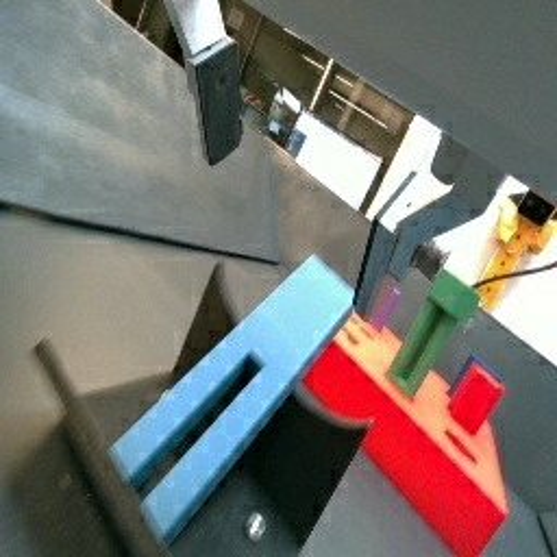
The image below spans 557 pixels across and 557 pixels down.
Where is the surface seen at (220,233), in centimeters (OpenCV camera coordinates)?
(-7.8, -5.1, 51.6)

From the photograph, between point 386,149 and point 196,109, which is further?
point 386,149

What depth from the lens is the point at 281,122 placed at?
366.5 centimetres

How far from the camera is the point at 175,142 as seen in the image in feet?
1.507

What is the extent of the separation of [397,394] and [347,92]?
12.627ft

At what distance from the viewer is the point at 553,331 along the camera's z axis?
1.867ft

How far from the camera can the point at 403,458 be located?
1.012 feet

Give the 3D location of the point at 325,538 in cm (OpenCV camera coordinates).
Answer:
(3.4, 12.5, 21.6)

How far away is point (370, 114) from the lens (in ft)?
11.909

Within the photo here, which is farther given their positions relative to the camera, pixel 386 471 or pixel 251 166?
pixel 251 166

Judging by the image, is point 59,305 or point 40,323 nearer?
point 40,323

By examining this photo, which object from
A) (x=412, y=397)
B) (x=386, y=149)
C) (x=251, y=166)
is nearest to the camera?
(x=412, y=397)

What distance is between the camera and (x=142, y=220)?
0.387 metres

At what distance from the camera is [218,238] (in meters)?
0.510

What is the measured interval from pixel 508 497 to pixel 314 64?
3.937m

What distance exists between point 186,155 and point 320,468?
0.386 meters

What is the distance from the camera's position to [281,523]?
0.194 meters

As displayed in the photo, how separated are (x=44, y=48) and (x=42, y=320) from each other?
0.225m

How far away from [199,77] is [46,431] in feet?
0.471

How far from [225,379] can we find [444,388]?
15.41 inches

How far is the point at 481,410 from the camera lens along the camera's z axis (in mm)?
364

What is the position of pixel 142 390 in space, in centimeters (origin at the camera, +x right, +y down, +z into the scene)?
(-7.9, 5.1, 20.7)

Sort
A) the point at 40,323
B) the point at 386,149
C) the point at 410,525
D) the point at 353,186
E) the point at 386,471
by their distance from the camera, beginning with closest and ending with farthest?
the point at 40,323
the point at 410,525
the point at 386,471
the point at 353,186
the point at 386,149
